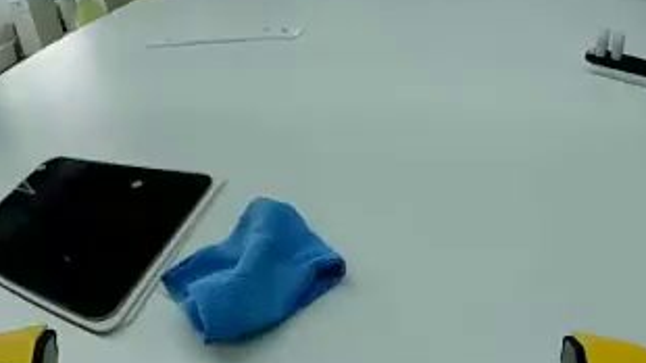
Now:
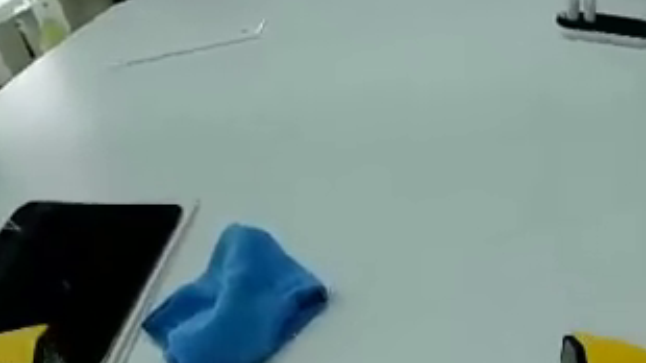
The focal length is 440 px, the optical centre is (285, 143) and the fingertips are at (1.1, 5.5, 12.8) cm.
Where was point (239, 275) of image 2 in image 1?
[263, 240]
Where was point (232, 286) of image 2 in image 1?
[256, 250]
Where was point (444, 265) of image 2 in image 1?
[456, 260]
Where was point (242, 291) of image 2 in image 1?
[265, 255]
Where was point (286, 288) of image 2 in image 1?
[306, 258]
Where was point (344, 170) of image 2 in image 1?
[370, 163]
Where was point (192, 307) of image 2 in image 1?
[213, 266]
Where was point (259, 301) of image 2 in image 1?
[279, 268]
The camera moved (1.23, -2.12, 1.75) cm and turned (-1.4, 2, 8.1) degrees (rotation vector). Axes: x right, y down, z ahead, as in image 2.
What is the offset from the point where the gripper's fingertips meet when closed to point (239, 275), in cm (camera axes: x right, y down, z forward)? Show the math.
Match in image 1: (263, 240)
Lens distortion: small
With the camera's turn undone = (263, 240) rotated by (1.4, -2, -8.1) degrees = (261, 232)
Parallax in y = 232 − 275 = -43 px
Pixels from centre = 232 − 143 = 89 px
Depth = (focal length × move down − pixels from centre × move ahead) ÷ parallax = (440 × (-2.12) − 89 × 1.75) ÷ (-43) = (-932.8 − 155.75) ÷ (-43) = -1088.55 ÷ (-43) = 25.3 cm
Right of the camera ≈ -2.8 cm
Down from the camera ≈ 7.8 cm
Offset = (right, down, depth) − fingertips = (-2.8, 7.8, 25.3) − (1.1, 5.5, 12.8) = (-3.9, 2.3, 12.5) cm
If I closed now, would that point be between the fingertips? no
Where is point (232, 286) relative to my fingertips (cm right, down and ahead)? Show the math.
Match in image 1: (256, 250)
Lens distortion: too large to triangulate
Depth ≈ 23.6 cm
Right of the camera ≈ -3.0 cm
Down from the camera ≈ 8.0 cm
Offset = (right, down, depth) − fingertips = (-3.0, 8.0, 23.6) − (1.1, 5.5, 12.8) = (-4.1, 2.5, 10.8) cm
If I closed now, would that point be between the fingertips? no
